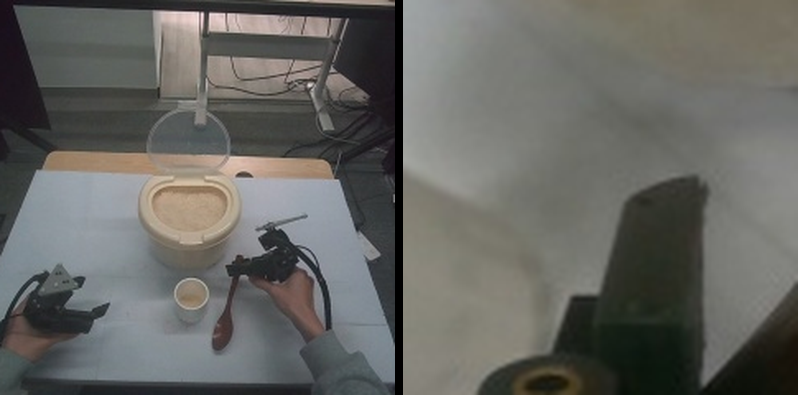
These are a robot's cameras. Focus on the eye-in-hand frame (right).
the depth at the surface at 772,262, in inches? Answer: About 6.1 in
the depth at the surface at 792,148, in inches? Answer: About 6.3 in
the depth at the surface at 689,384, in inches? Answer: About 3.0 in
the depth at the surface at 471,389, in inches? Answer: About 6.3 in
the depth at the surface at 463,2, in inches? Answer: About 9.6 in
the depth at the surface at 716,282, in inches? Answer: About 6.3 in
